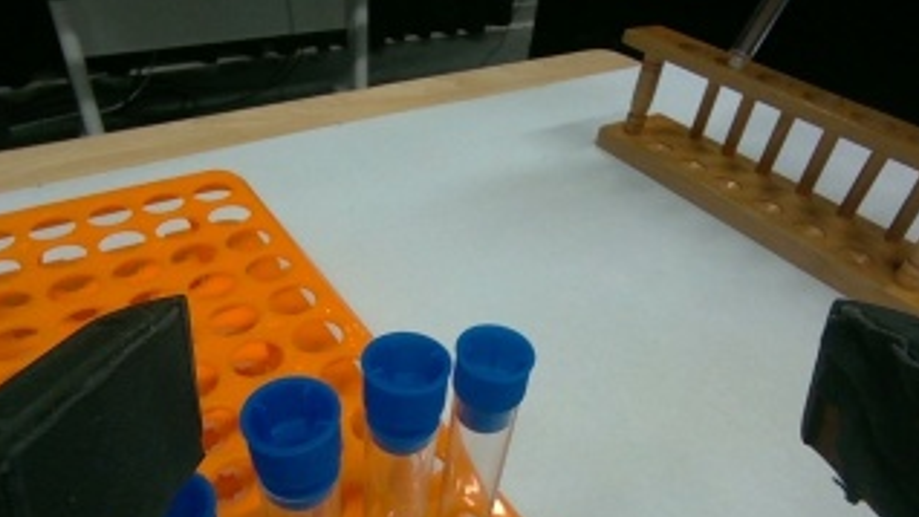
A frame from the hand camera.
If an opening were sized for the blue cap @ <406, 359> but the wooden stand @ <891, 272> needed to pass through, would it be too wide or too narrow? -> too narrow
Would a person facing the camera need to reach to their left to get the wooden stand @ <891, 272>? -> yes
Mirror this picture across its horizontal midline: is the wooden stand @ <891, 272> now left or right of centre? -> right
